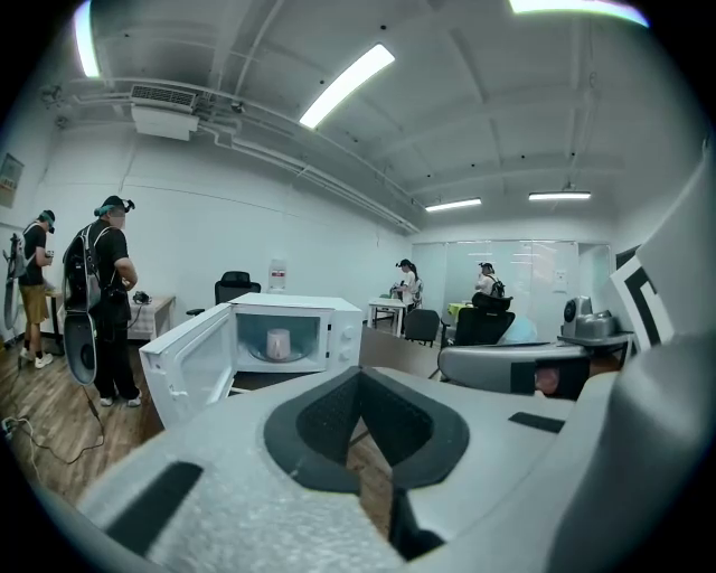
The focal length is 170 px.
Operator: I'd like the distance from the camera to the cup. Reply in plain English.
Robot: Estimated at 0.53 m.
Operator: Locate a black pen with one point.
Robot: I don't see a black pen.
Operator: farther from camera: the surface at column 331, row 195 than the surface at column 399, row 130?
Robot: Yep.
